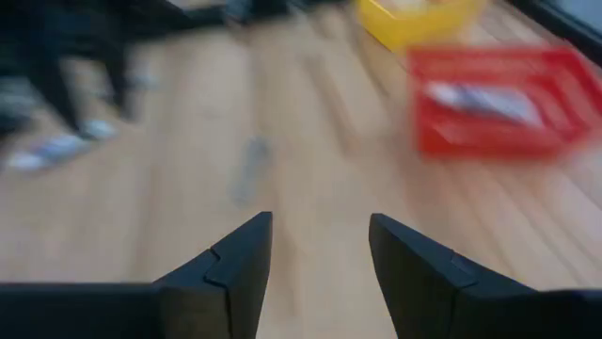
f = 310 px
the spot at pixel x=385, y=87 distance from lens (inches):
15
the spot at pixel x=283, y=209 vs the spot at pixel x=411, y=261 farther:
spot at pixel x=283, y=209
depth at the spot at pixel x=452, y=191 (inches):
11
